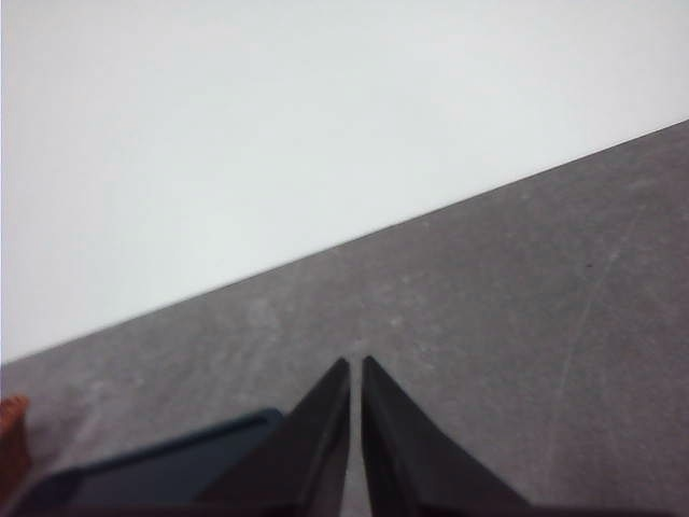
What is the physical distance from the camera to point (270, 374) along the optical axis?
50.4 centimetres

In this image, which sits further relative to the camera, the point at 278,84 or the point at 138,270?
the point at 138,270

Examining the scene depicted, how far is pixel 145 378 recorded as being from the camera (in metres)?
0.610

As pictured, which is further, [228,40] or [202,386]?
[228,40]

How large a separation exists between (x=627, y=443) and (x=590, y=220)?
316 mm

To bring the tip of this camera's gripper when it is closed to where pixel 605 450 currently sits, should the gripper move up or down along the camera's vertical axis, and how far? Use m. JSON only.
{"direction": "down", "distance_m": 0.083}

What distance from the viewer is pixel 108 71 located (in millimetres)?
703

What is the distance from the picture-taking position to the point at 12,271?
2.735ft

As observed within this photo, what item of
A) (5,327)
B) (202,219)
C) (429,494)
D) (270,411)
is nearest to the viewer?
(429,494)

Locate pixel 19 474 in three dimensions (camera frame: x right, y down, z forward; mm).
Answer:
(-347, 227, 503)

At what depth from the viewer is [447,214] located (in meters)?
0.722

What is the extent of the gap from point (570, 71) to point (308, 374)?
21.25 inches

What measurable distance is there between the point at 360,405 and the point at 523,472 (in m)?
0.148

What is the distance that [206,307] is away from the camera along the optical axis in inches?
29.78

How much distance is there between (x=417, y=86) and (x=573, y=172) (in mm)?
250

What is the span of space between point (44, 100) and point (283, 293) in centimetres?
45.7

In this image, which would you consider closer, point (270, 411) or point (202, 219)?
point (270, 411)

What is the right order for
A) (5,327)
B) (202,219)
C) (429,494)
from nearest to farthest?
(429,494) → (202,219) → (5,327)

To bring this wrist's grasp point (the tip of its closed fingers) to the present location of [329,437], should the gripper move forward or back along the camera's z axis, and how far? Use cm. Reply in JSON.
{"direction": "back", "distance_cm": 3.8}

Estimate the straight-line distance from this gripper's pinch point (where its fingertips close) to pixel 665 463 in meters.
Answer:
0.234

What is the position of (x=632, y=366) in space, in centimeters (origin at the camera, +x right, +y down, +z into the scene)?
(19.1, 7.5, 33.3)

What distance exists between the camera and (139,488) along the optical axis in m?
0.413

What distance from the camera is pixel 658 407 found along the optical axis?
29.6cm

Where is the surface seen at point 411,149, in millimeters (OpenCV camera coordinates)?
(87, -161, 724)

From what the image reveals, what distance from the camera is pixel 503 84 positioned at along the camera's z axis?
68.2 centimetres

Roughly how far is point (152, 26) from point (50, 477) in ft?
1.886

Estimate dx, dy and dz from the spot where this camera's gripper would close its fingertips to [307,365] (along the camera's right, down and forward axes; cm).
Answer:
(-4.7, 8.1, 36.9)
